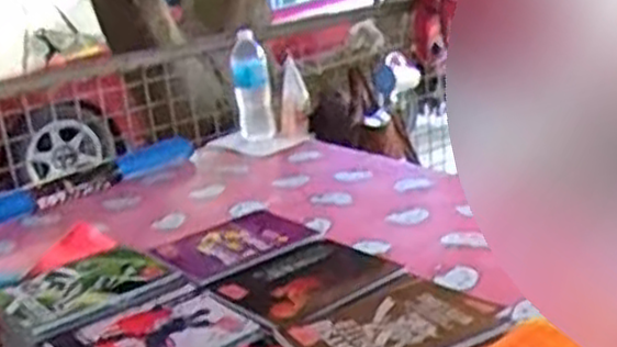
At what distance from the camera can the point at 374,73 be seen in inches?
87.36

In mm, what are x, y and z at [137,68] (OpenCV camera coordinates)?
(-372, -228, 1851)

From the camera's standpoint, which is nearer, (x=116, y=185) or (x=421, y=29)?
(x=116, y=185)

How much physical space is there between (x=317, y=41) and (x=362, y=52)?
0.422 feet

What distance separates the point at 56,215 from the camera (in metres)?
1.652

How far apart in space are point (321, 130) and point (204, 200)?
0.531m

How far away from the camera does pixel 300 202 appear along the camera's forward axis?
153.4 centimetres

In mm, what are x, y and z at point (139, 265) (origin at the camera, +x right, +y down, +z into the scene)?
(-222, 121, 1112)

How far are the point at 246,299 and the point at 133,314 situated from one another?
0.434ft

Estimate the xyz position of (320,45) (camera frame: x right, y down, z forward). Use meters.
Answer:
(0.030, -0.327, 2.174)

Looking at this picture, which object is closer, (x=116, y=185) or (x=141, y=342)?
(x=141, y=342)

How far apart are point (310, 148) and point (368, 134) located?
0.595 feet

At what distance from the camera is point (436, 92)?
2.389 meters

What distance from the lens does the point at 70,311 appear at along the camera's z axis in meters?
1.018

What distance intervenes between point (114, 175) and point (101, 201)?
3.17 inches

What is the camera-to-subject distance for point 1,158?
6.175ft

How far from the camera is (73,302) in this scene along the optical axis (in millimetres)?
1036

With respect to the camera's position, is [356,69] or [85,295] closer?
[85,295]

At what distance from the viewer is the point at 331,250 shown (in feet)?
3.520

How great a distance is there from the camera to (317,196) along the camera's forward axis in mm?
1540

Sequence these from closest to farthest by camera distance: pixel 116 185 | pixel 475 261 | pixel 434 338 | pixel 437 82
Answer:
pixel 434 338 → pixel 475 261 → pixel 116 185 → pixel 437 82

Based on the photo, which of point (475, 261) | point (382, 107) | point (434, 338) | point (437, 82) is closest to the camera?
point (434, 338)

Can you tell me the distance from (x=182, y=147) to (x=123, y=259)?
2.719 feet
